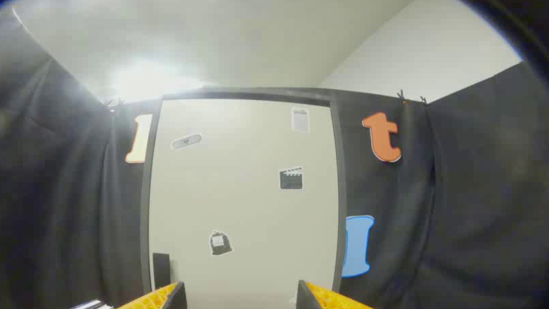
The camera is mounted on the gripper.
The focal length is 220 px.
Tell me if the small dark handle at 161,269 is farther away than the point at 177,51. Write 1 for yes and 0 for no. 0
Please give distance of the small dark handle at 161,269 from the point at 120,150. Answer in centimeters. 93.8
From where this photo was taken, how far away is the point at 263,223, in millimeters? 358
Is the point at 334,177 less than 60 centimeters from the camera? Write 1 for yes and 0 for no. 1
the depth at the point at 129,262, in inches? 28.3
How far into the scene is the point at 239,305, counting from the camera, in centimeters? 29.7
